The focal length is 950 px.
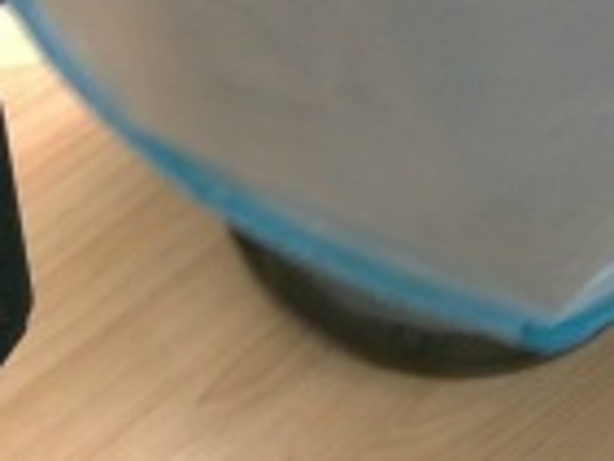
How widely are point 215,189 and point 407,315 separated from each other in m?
0.126

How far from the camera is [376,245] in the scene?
8.99 inches

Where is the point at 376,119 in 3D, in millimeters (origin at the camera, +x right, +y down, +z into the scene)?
(14, -21, 178)

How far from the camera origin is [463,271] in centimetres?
22.1

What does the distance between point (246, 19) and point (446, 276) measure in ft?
0.287

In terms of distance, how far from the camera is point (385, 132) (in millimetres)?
181

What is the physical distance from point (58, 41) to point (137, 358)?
0.151 m

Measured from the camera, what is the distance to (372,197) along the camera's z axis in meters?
0.208

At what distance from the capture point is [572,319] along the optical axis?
22.7 cm

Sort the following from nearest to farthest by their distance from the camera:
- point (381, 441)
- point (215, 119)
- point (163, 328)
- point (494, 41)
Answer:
point (494, 41), point (215, 119), point (381, 441), point (163, 328)

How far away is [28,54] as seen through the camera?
0.433 m

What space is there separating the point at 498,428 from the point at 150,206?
0.533ft

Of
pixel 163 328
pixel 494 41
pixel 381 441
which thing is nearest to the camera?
pixel 494 41

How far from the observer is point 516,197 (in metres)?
0.188

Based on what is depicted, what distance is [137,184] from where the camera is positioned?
1.303 ft

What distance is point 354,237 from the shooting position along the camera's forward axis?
229mm

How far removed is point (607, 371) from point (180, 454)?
15.7 cm

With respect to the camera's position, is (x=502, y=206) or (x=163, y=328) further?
(x=163, y=328)

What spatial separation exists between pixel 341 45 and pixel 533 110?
1.39 inches

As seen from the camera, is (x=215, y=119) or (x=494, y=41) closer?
(x=494, y=41)

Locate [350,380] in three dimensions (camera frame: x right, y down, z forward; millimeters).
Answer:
(17, 54, 353)

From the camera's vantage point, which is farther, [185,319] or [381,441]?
[185,319]

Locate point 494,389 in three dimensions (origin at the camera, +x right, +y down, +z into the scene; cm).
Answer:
(7.0, 5.8, 34.8)
